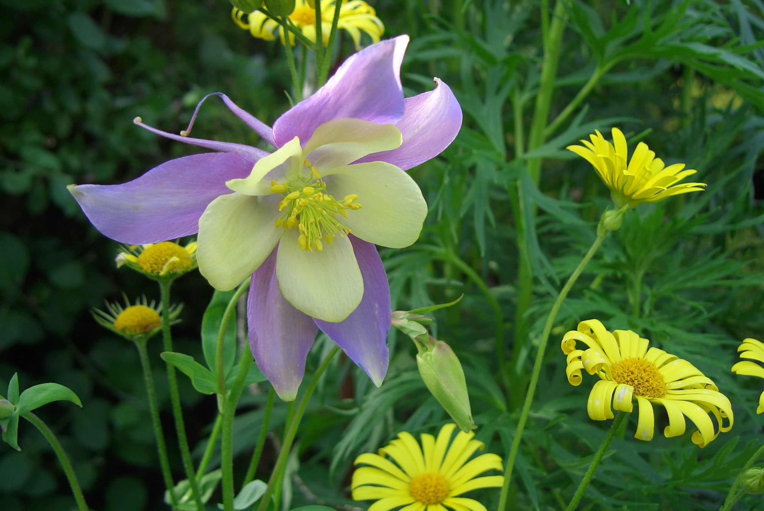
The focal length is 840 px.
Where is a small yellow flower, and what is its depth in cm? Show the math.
Pixel: (643, 382)
Edge pixels: (562, 341), (730, 426)
Apparent size = √((730 - 562)² + (426 - 341)²) = 188 px
Physical size ≈ 3.7 cm
Depth = focal length · physical size / apparent size = 840 · 3.7 / 188 = 16.5 cm
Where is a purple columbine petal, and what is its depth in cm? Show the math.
Pixel: (161, 198)
Edge pixels: (91, 221), (251, 168)
Apparent size = √((251 - 91)² + (221 - 168)²) = 169 px
Physical size ≈ 3.1 cm
Depth = focal length · physical size / apparent size = 840 · 3.1 / 169 = 15.4 cm
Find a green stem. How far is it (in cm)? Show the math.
Pixel: (157, 422)
Edge pixels: (140, 341), (173, 508)
Apparent size = √((173 - 140)² + (508 - 341)²) = 170 px
Physical size ≈ 3.8 cm
Depth = focal length · physical size / apparent size = 840 · 3.8 / 170 = 18.8 cm
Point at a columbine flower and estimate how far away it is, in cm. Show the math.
Pixel: (278, 189)
Edge pixels: (202, 274), (458, 106)
Apparent size = √((458 - 202)² + (274 - 106)²) = 306 px
Physical size ≈ 5.9 cm
Depth = focal length · physical size / apparent size = 840 · 5.9 / 306 = 16.2 cm
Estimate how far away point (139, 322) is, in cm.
19.3
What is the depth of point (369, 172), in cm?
16.2
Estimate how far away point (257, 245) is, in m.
0.161
